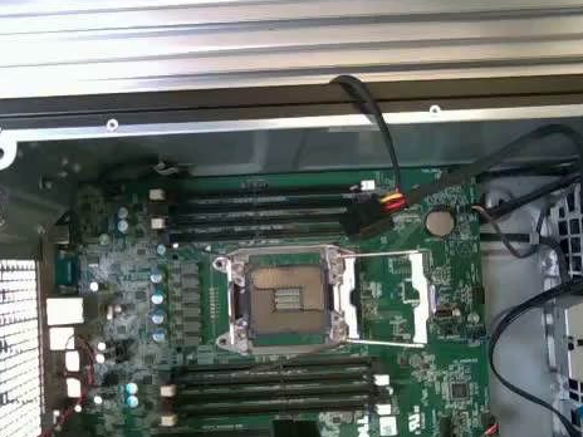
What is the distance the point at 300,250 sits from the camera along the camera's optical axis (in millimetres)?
360

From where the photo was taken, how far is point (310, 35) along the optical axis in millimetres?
395

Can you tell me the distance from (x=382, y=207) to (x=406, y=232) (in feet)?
0.47

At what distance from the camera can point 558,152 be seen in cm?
32.7

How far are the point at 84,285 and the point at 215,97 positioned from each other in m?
0.20

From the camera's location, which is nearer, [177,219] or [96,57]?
[177,219]

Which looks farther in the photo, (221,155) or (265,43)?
(265,43)

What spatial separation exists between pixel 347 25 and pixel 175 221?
8.01 inches

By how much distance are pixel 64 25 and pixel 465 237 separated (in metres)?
0.35

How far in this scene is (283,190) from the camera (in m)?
0.36

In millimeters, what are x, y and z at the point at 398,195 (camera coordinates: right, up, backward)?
(49, 10, -234)

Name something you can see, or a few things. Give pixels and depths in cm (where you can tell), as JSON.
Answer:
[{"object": "black cable", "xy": [378, 121]}, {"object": "motherboard", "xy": [422, 319], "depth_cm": 31.1}]

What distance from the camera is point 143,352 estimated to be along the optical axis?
13.58 inches

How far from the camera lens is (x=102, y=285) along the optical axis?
34.7cm

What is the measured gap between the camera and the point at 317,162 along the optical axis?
1.118 ft

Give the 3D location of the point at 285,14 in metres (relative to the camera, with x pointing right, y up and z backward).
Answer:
(-0.005, 0.159, -0.396)

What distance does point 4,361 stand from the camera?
0.26 metres

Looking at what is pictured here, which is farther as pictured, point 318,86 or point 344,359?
point 344,359
